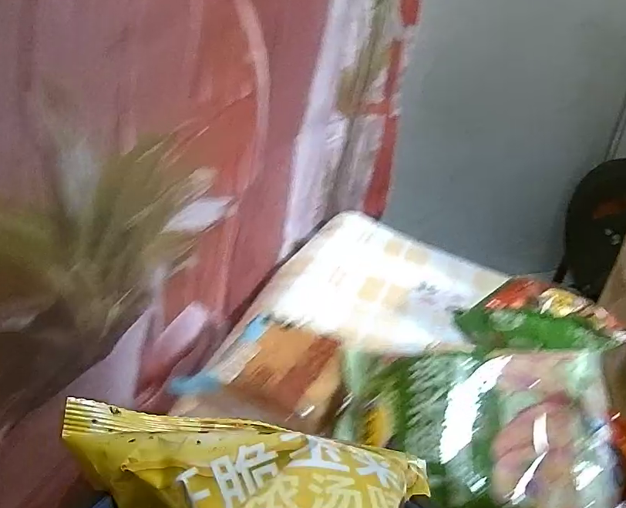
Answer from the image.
camera-to-spot at pixel (573, 344) distance = 40 centimeters
camera-to-spot at pixel (294, 403) distance = 32 centimeters
camera-to-spot at pixel (201, 70) distance = 32 centimeters
camera-to-spot at pixel (488, 436) distance = 27 centimeters
